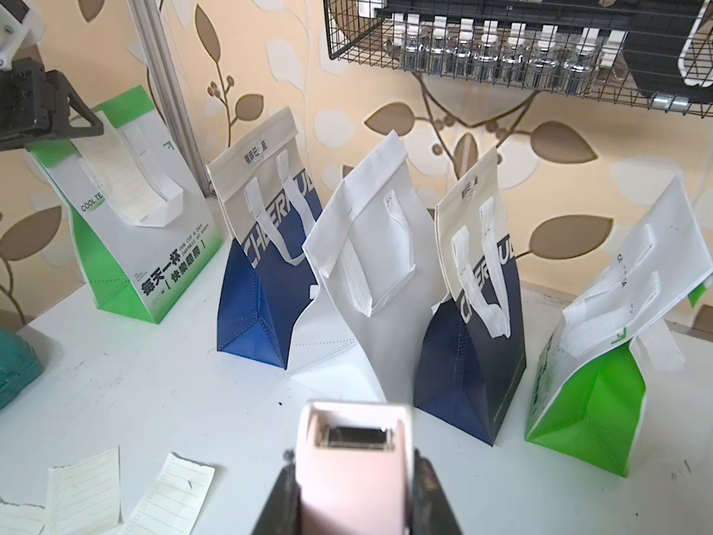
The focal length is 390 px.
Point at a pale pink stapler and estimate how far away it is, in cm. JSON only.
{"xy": [354, 516], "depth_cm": 7.3}
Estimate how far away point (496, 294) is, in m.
0.402
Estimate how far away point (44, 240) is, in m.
0.681
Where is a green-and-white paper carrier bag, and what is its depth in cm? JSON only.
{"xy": [143, 248], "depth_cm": 57.9}
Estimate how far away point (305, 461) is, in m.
0.076
